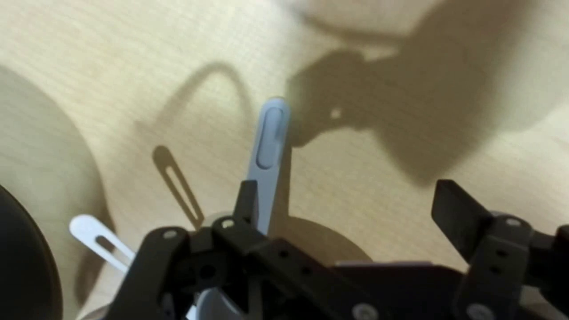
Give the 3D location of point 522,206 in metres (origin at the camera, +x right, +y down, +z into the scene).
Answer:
(0.159, 0.031, 0.220)

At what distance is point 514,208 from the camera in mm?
221

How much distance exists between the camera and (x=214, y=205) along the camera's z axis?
222 mm

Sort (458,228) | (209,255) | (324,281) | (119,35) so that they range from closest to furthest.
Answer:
1. (324,281)
2. (209,255)
3. (458,228)
4. (119,35)

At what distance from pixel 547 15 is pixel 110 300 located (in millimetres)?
349

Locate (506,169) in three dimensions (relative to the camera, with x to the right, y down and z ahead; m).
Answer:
(0.147, 0.006, 0.219)

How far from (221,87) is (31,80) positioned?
0.409 ft

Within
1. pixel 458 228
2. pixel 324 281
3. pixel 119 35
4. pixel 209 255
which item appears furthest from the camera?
pixel 119 35

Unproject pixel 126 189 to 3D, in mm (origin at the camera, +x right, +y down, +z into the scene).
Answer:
(-108, 19, 221)

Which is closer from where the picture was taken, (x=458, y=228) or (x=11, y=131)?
(x=458, y=228)

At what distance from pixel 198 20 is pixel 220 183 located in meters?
0.11

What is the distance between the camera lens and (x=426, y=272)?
94 millimetres

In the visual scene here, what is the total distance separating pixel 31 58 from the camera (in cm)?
21.3

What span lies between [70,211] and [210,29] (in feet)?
0.51

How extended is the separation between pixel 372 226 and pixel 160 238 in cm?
15.5

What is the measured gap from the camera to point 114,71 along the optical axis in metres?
0.21

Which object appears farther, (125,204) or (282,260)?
(125,204)

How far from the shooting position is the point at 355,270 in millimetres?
95

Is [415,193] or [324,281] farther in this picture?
[415,193]

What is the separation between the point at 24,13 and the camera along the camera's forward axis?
0.21 meters

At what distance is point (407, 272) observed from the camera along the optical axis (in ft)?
0.31

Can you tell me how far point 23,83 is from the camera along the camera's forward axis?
0.21 metres

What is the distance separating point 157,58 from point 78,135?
74 millimetres
